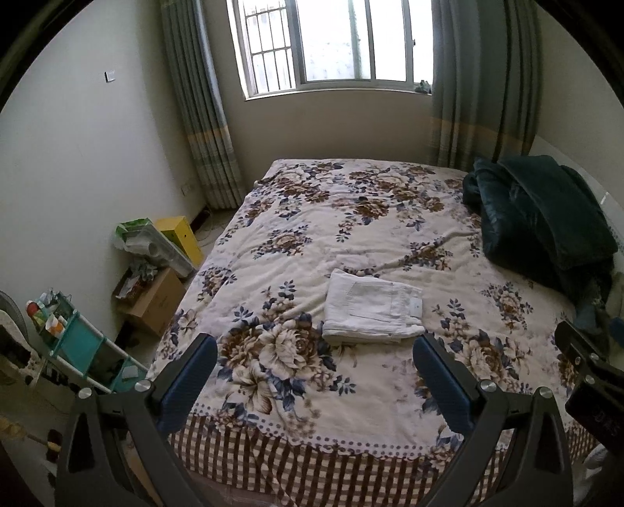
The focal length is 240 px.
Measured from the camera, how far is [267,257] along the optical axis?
871 mm

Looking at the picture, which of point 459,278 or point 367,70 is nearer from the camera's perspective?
point 459,278

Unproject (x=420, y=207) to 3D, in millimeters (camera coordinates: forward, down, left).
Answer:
(1001, -254, -486)

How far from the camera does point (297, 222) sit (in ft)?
3.297

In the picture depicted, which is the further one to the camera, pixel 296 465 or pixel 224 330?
pixel 224 330

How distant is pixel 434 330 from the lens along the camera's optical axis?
0.598 metres

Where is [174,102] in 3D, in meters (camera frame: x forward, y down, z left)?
(1.293, -1.226, 1.072)

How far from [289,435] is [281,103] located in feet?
5.776

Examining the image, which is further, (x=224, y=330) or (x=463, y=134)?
(x=463, y=134)

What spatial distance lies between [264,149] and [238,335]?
1.481 m

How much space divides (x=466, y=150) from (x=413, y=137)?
387mm

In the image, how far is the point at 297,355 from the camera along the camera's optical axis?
1.920 ft

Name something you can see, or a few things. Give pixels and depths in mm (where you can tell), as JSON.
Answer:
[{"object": "teal shelf", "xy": [78, 347]}, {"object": "yellow box", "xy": [179, 238], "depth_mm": 1360}, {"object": "floral bedspread", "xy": [320, 234], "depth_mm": 927}, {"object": "bed stand cardboard boxes", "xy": [156, 300], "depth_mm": 1122}]

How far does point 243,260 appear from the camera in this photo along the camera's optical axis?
0.883 m

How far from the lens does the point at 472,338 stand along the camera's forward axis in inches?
22.00

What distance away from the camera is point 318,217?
3.305 ft

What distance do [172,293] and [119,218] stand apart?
23.47 inches

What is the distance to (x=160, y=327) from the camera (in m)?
1.147
